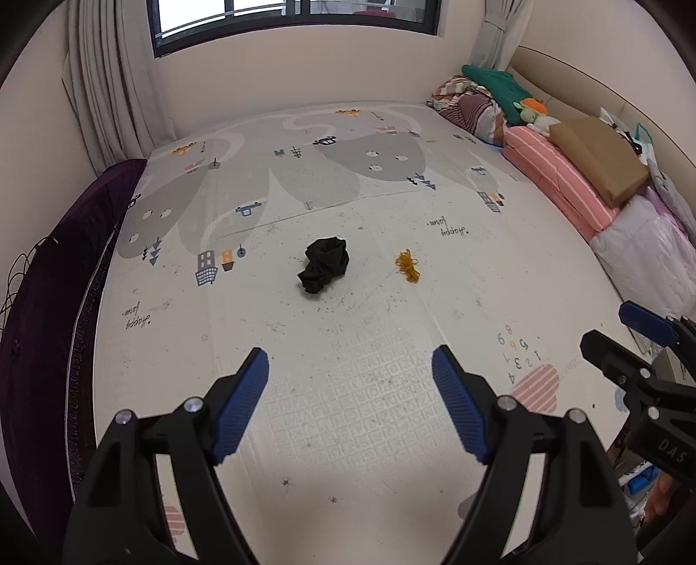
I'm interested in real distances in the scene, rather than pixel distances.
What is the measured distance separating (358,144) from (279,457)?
0.956 m

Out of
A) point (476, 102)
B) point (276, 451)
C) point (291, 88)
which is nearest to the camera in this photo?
point (276, 451)

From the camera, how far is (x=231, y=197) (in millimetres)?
683

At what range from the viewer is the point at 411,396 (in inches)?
16.35

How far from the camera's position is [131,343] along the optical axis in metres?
0.426

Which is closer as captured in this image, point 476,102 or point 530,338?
point 530,338

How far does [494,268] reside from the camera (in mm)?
580

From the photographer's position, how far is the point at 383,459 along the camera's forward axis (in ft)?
1.160

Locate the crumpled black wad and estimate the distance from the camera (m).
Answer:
(324,270), 0.489 m

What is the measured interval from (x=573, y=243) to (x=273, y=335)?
3.147 feet

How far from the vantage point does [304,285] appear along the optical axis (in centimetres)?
49.0

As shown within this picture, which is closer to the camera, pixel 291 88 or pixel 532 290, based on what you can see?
pixel 532 290

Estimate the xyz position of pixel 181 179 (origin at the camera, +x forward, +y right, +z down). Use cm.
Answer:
(75.7, -59.5, -36.3)

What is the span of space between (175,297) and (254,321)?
0.204 meters

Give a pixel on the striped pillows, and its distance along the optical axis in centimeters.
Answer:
(561,187), 72.2 centimeters

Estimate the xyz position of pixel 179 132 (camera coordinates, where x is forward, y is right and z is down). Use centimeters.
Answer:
(98.1, -85.7, -75.5)

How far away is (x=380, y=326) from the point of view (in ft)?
1.597

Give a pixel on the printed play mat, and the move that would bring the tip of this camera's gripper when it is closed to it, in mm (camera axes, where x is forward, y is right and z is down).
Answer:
(435, 500), offset (178, 140, 319)

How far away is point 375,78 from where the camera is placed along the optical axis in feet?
3.654

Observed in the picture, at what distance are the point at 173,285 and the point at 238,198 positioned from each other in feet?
1.012
